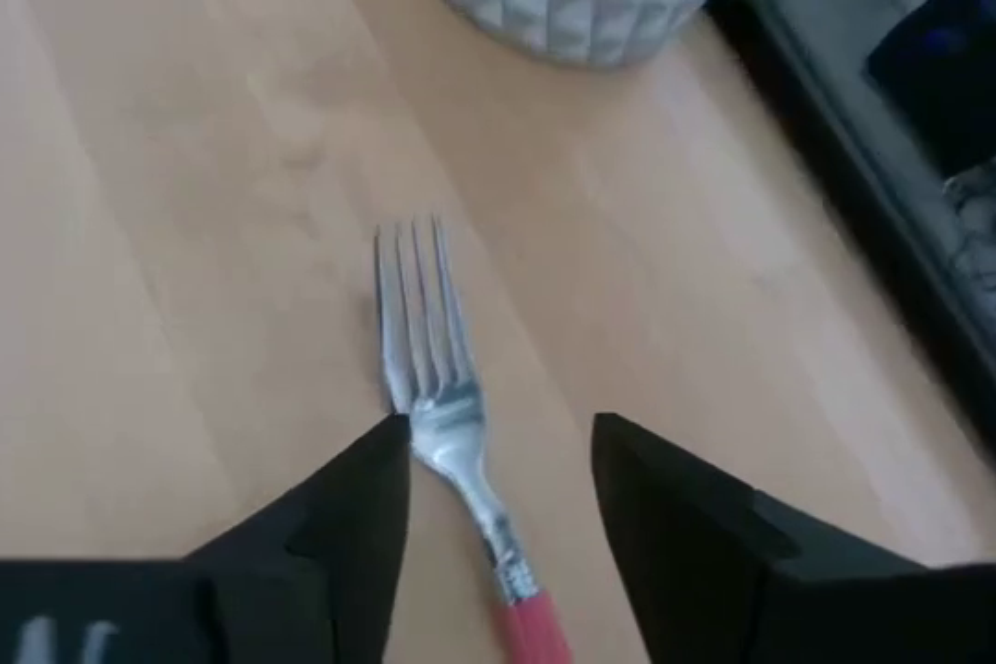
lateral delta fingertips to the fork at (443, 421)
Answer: 1.0 cm to the left
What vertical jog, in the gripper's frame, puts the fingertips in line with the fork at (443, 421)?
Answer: 2.2 cm down
